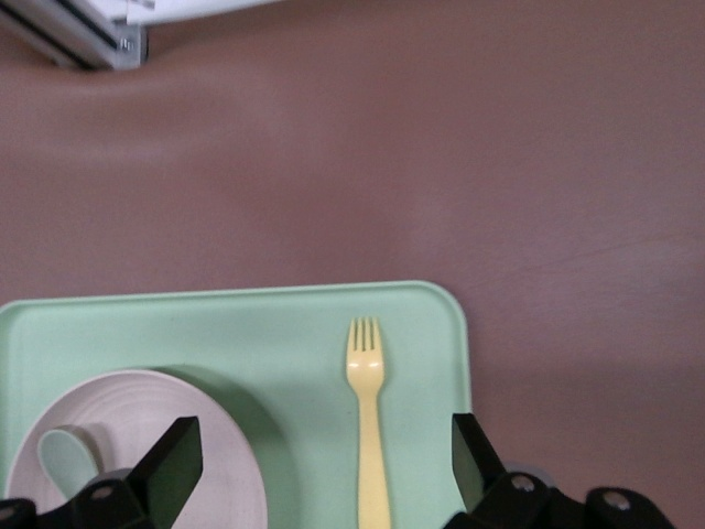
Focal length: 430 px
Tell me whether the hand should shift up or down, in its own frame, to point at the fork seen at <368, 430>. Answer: down
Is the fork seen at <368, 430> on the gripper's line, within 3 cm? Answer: nope
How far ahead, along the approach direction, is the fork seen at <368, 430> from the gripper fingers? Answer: 5.1 in
